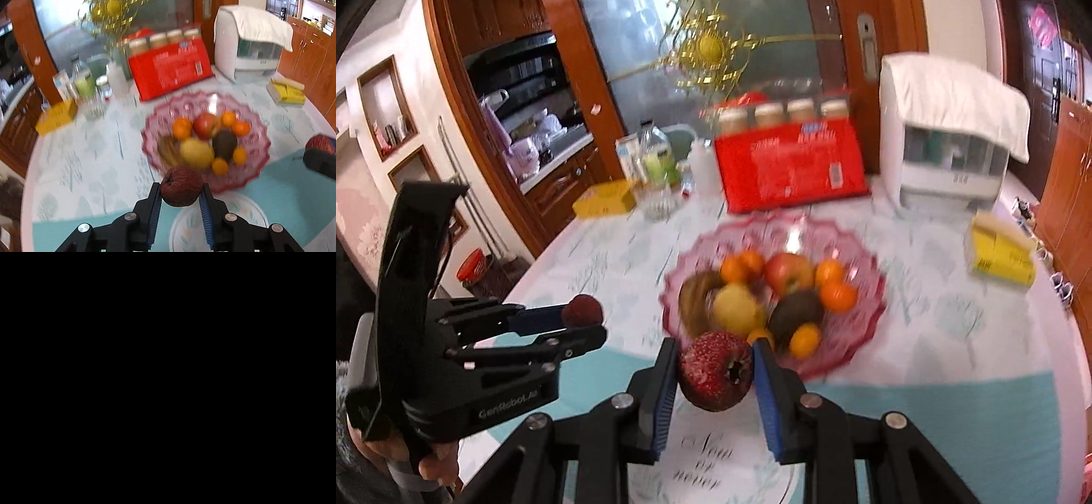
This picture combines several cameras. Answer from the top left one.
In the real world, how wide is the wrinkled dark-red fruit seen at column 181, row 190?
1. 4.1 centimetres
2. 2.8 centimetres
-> 2.
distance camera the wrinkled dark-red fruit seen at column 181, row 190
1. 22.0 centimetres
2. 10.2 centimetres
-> 2.
